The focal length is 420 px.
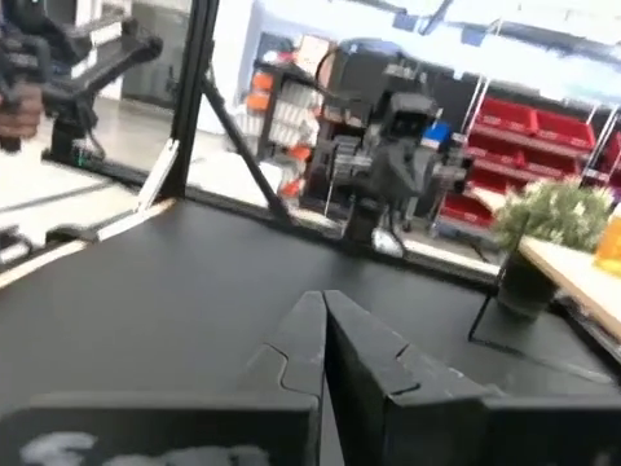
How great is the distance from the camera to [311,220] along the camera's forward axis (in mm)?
819

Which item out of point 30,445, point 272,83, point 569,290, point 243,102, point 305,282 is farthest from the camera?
point 243,102

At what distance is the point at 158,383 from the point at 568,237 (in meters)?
0.550

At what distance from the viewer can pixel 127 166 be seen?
830mm

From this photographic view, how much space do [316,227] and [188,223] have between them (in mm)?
234

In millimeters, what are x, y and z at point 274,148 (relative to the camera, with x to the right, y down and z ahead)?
(-244, -566, 2802)

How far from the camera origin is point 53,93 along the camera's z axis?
73.0 centimetres

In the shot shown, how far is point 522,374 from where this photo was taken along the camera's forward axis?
1.659ft

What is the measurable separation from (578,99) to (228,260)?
15.134 feet

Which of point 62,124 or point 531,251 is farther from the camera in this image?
point 62,124

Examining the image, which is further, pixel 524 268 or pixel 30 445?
pixel 524 268

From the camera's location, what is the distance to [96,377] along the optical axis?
31.4 cm

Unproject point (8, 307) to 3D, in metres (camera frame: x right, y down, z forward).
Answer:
(-0.274, 0.067, 0.358)

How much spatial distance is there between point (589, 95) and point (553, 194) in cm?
434.3

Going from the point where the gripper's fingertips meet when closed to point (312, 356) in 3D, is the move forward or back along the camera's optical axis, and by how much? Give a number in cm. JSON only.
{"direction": "back", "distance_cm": 4.1}

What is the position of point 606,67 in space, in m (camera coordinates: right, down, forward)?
(2.728, -1.530, 4.079)

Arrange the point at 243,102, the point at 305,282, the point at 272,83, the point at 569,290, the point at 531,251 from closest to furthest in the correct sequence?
1. the point at 569,290
2. the point at 531,251
3. the point at 305,282
4. the point at 272,83
5. the point at 243,102

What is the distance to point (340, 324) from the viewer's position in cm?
8.4

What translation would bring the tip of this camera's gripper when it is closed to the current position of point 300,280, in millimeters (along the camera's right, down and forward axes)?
(-17, 47, 476)

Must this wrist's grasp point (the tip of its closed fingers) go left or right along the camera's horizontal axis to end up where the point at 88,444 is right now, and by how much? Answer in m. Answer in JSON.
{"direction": "left", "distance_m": 0.021}

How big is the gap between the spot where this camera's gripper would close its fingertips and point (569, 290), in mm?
345

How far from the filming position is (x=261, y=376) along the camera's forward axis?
62mm

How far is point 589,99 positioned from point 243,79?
3.265 m

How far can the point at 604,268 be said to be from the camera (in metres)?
0.435

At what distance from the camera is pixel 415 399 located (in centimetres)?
5.5

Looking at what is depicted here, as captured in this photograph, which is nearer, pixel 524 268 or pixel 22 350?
pixel 22 350

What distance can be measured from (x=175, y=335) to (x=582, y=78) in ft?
15.887
